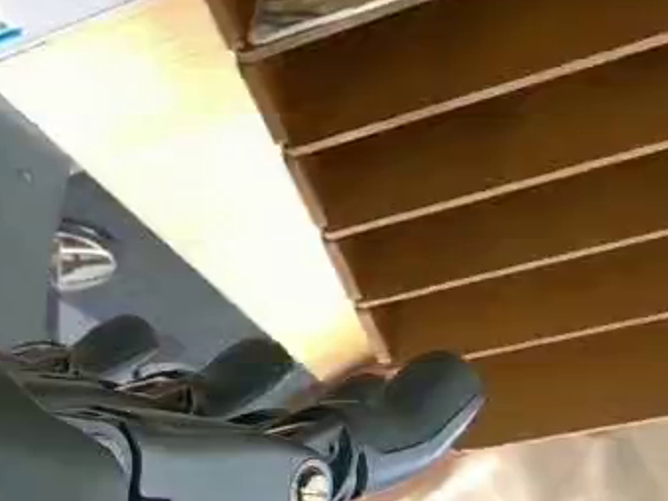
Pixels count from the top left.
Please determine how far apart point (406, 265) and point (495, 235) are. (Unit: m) 0.023 m.
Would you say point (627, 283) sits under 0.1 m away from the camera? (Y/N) N.
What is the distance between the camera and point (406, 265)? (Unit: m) 0.224 m.
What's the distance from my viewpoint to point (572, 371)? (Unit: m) 0.250 m.
